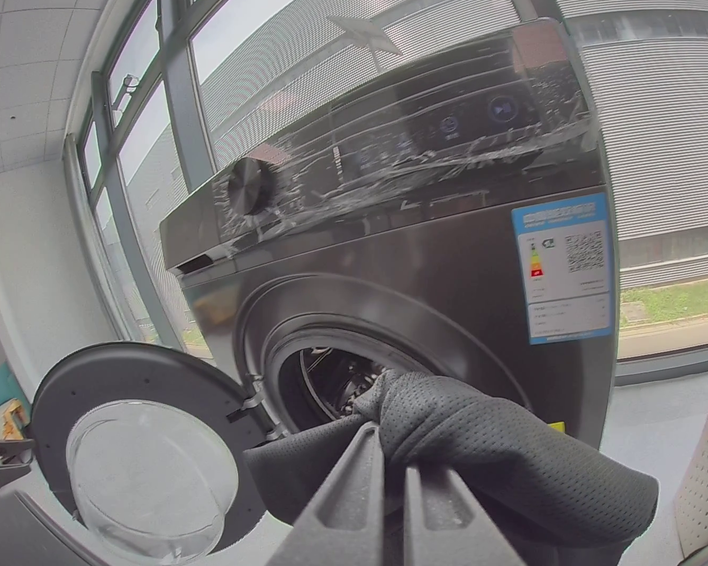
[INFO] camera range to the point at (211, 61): 112 cm
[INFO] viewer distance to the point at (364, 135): 20 cm
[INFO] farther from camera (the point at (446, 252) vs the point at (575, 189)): the point at (446, 252)
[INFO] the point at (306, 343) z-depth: 33 cm
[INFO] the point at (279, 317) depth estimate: 35 cm
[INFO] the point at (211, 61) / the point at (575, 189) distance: 172 cm
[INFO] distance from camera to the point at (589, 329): 17 cm
